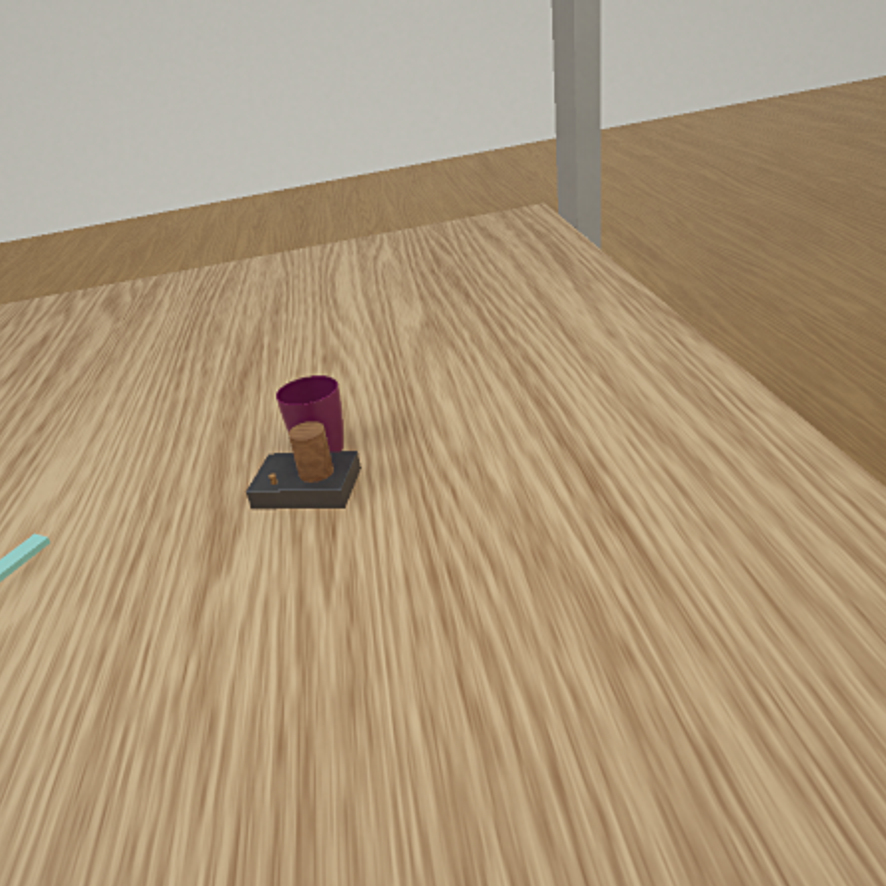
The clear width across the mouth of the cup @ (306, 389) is 2 inches.
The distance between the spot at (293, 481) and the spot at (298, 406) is 2 inches.
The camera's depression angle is 31 degrees.
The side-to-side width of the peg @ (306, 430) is 1 inch.
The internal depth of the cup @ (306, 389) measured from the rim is 2 inches.
